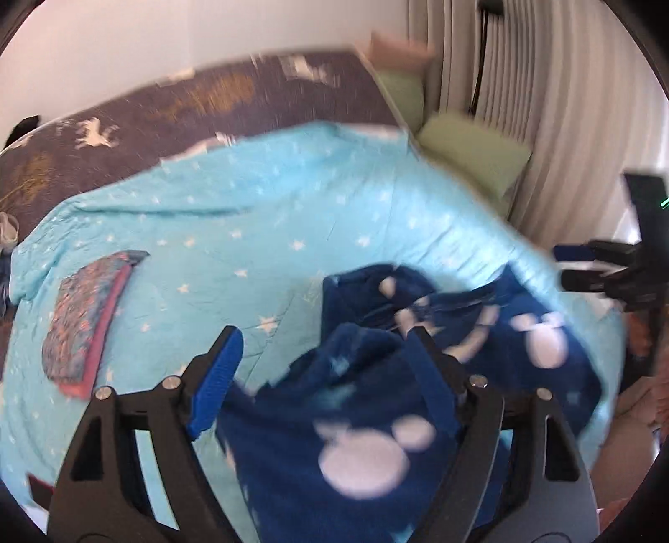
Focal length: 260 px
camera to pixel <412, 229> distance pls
19 in
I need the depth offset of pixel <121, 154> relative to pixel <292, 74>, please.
-8 in
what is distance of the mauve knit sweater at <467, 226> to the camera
not in view
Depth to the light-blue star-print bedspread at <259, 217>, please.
19 in
